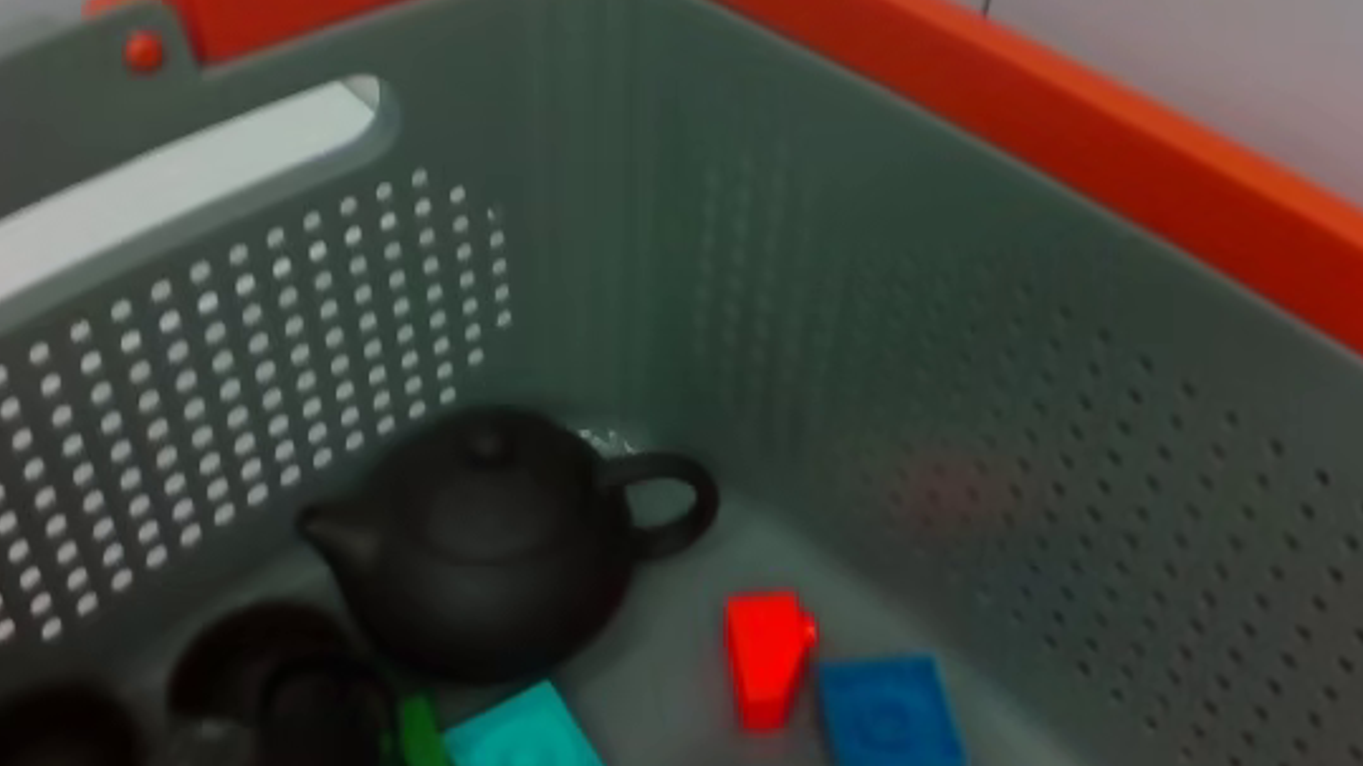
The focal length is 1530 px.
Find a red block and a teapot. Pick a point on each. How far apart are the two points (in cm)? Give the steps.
Red block: at (767, 630), depth ≈ 41.2 cm
Teapot: at (481, 557), depth ≈ 39.2 cm
Difference in the image plane ≈ 7.8 cm
Depth difference = 41.2 - 39.2 = 2.0 cm
Straight-line distance = √(difference in the image plane² + depth difference²) = √(7.8² + 2.0²) = 8.1 cm
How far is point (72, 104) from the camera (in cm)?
32.7
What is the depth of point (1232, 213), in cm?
29.4
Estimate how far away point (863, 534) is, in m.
0.429
